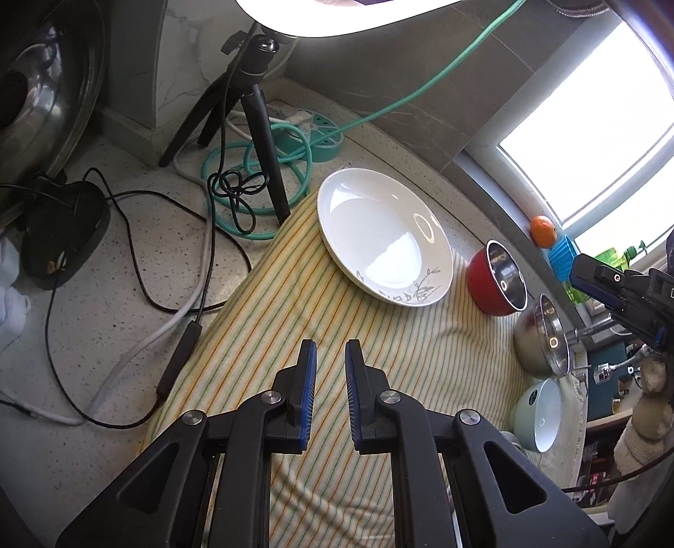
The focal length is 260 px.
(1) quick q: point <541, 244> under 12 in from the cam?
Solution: no
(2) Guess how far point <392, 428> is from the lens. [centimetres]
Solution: Estimated at 6.7 cm.
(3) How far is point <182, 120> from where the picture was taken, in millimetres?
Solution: Somewhere near 240 mm.
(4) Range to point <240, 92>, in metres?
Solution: Somewhere near 0.161 m.
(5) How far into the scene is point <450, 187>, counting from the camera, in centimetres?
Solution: About 42.2 cm from the camera.
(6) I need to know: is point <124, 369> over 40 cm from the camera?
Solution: no
